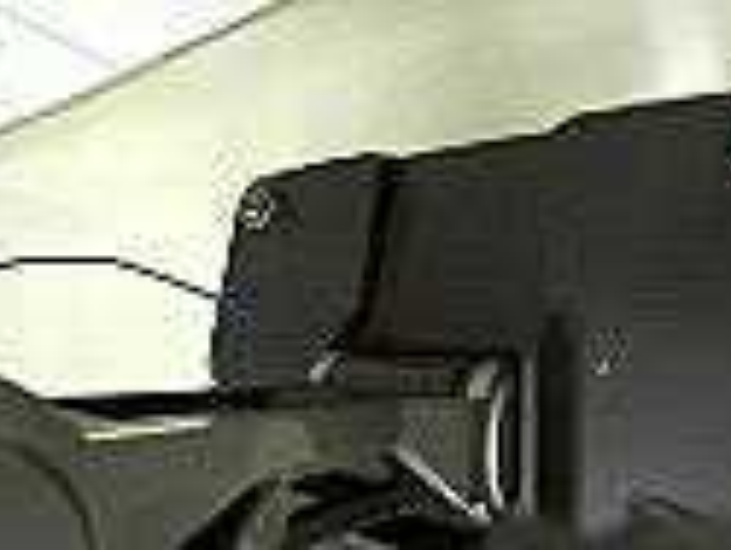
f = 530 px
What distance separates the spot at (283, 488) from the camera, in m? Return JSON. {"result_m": 0.238}
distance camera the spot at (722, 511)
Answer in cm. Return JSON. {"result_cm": 37.3}
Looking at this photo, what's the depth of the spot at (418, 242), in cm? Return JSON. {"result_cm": 60.0}
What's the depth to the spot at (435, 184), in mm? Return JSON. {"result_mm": 615}
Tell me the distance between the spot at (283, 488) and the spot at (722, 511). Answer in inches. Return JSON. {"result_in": 13.0}
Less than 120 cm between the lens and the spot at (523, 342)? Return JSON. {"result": true}
